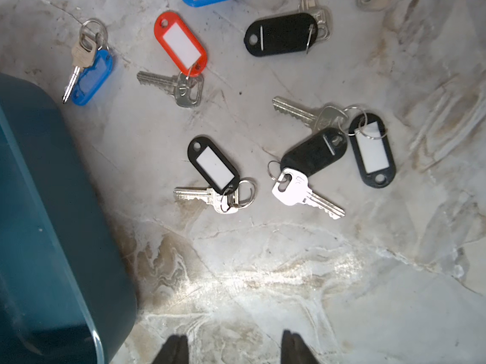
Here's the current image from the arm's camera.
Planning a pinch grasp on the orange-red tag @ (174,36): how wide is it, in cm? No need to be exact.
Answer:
2cm
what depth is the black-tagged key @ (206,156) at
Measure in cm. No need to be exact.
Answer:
21cm
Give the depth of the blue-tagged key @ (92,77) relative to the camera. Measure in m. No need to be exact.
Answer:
0.22m
